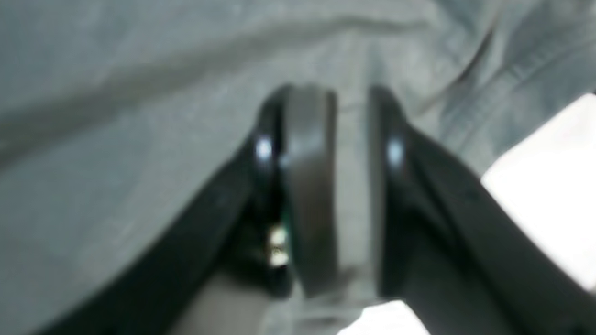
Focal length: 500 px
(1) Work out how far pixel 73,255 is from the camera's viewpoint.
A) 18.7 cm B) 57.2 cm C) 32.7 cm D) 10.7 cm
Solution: A
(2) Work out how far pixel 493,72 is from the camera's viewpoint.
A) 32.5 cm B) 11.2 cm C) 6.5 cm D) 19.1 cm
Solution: D
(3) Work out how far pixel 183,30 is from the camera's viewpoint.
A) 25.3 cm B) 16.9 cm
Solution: B
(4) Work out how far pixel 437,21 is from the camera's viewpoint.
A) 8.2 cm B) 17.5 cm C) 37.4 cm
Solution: B
